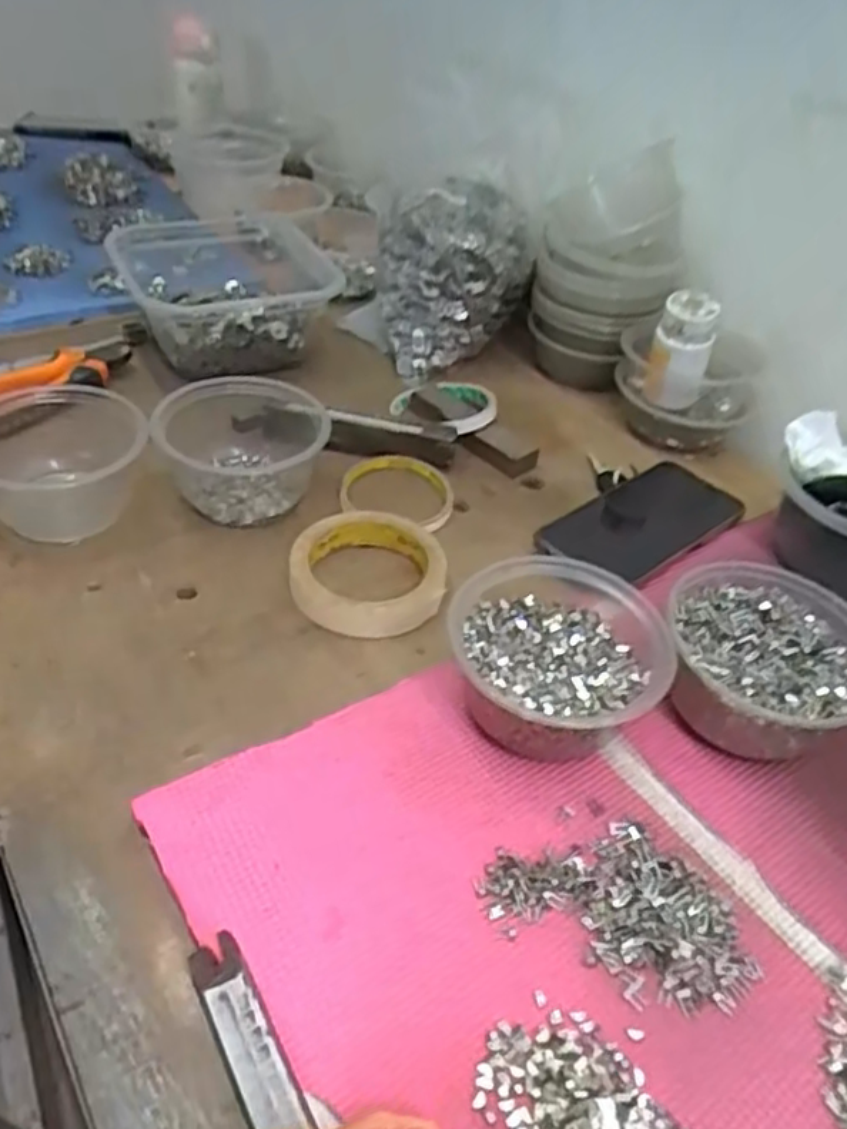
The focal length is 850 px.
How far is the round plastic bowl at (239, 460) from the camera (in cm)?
60.0
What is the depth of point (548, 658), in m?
0.431
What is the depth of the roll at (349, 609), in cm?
55.0
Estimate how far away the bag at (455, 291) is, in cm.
76.0
